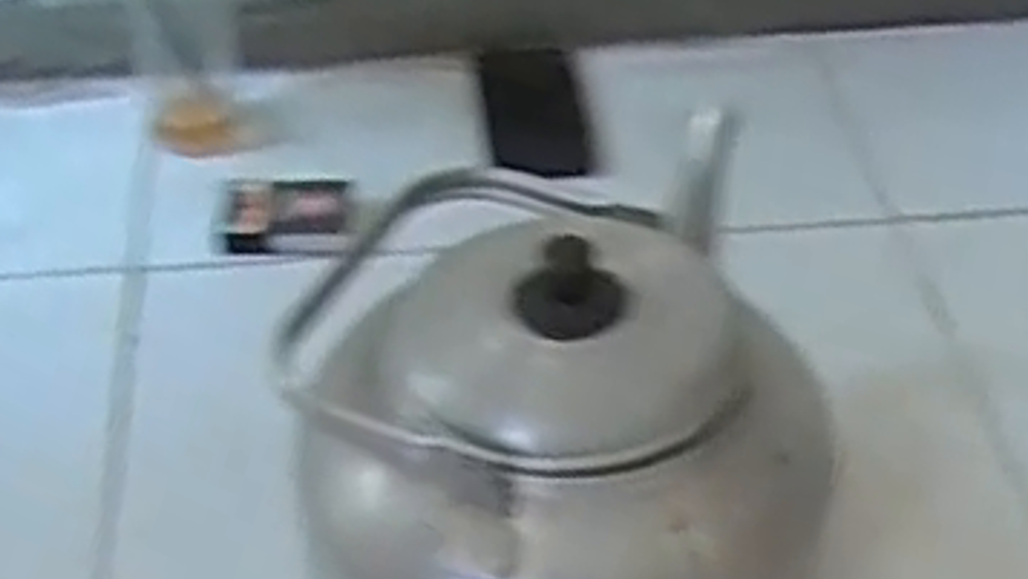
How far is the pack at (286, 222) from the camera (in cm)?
114.1
